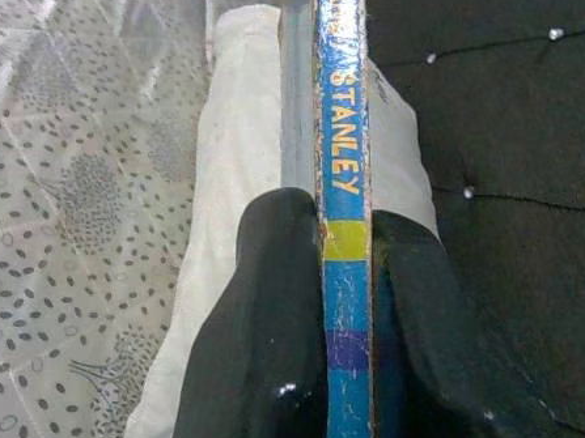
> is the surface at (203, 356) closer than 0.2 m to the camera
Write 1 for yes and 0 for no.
1
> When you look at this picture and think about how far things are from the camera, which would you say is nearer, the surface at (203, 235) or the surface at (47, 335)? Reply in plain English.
In this photo, of the surface at (203, 235) and the surface at (47, 335), the one closer to the camera is the surface at (47, 335).
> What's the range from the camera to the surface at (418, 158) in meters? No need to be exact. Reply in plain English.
The camera's distance to the surface at (418, 158) comes out to 0.71 m.
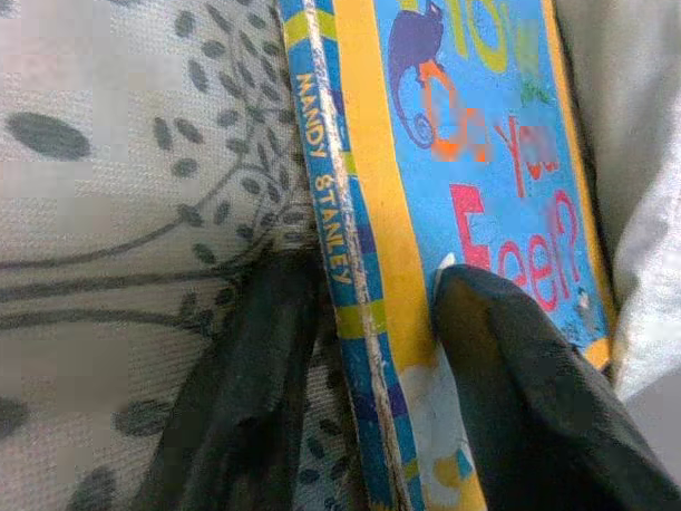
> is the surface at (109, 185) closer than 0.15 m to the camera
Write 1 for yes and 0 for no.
1
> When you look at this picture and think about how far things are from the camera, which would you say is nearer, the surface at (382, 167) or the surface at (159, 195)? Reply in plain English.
In this photo, of the surface at (382, 167) and the surface at (159, 195), the one closer to the camera is the surface at (159, 195).
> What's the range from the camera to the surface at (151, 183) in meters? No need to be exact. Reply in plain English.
The camera's distance to the surface at (151, 183) comes out to 0.08 m.
